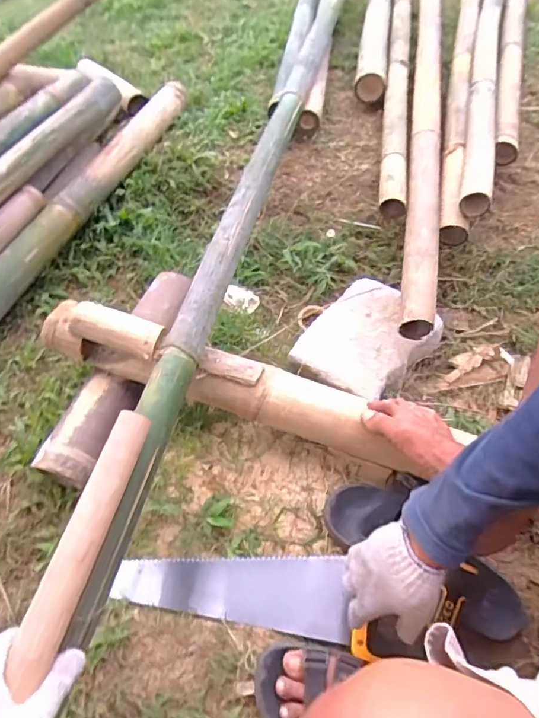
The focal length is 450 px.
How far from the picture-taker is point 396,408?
0.656 m

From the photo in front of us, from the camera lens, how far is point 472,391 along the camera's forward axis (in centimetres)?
83.5

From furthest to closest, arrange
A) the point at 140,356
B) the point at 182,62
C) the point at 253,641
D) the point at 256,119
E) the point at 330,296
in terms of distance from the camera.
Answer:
the point at 182,62, the point at 256,119, the point at 330,296, the point at 140,356, the point at 253,641

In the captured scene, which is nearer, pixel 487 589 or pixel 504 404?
pixel 487 589

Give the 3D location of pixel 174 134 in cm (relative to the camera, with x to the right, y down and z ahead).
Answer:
(-27.5, -64.7, 123.2)

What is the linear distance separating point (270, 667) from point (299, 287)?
0.654 metres

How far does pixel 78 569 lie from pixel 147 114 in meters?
1.134

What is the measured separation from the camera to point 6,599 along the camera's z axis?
68.7 cm

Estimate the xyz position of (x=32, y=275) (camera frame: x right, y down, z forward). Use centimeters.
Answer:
(-51.2, -18.4, 95.1)

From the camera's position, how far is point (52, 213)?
98.5cm

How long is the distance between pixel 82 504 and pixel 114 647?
0.872ft

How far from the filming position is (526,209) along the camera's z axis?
0.957m

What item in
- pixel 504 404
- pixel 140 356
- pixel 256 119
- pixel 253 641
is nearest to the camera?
pixel 253 641

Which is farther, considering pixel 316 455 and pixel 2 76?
pixel 2 76

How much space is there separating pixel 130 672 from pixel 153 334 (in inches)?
17.86

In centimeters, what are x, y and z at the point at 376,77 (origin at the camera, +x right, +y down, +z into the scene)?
(28.7, -75.9, 114.9)

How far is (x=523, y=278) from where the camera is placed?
89.8 cm

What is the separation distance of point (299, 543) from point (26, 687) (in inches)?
14.86

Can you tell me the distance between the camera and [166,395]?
1.976ft

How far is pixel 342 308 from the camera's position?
0.850m

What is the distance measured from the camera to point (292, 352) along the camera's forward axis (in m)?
0.813

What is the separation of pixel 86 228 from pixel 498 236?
3.094ft

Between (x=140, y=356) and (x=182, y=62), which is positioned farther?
(x=182, y=62)
